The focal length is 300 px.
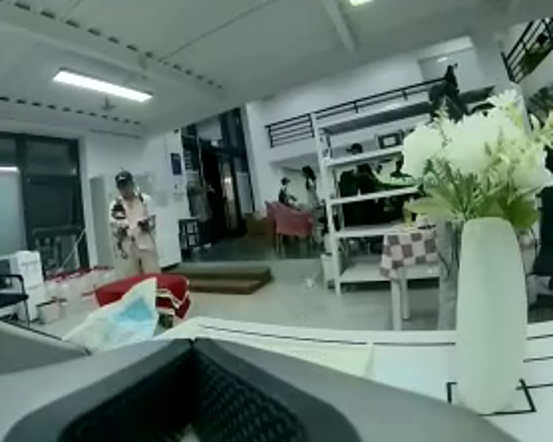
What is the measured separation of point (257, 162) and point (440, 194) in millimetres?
5044

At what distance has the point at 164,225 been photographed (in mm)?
4520

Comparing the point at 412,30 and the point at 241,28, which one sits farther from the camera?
the point at 412,30

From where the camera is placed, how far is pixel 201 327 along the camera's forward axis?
0.629 meters

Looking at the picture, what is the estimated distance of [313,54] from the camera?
352.6cm

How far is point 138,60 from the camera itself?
2558 mm

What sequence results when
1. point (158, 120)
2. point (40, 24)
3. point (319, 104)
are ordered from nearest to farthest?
point (40, 24) → point (158, 120) → point (319, 104)

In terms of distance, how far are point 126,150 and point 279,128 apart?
8.743 feet

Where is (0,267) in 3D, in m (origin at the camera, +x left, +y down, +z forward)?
(3.262, 0.663, 2.665)

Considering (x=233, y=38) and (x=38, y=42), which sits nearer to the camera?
(x=38, y=42)

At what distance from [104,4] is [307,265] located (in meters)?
3.983

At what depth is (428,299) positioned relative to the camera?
2.655m

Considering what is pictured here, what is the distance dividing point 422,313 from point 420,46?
274.6 cm

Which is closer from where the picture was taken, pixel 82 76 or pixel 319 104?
pixel 82 76

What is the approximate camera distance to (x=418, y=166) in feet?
1.047

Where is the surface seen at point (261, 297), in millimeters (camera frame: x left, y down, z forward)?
(150, 869, 3422)

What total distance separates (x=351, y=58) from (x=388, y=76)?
2.473 metres

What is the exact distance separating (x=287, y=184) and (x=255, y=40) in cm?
288.0

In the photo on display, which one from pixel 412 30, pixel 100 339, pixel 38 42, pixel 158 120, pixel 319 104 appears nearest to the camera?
pixel 100 339

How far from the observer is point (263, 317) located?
281.2cm

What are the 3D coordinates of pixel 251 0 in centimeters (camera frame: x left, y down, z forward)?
(12.4, -190.5, 225.2)

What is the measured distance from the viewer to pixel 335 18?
97.97 inches

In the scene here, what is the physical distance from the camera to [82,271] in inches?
135.25
